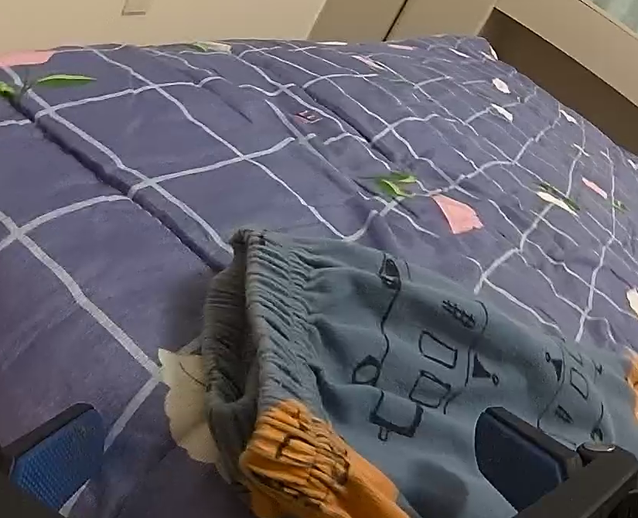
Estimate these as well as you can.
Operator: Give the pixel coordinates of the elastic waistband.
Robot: (283, 274)
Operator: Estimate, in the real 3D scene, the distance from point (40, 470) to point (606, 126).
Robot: ~215.2cm.
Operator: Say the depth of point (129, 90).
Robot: ~28.7cm.
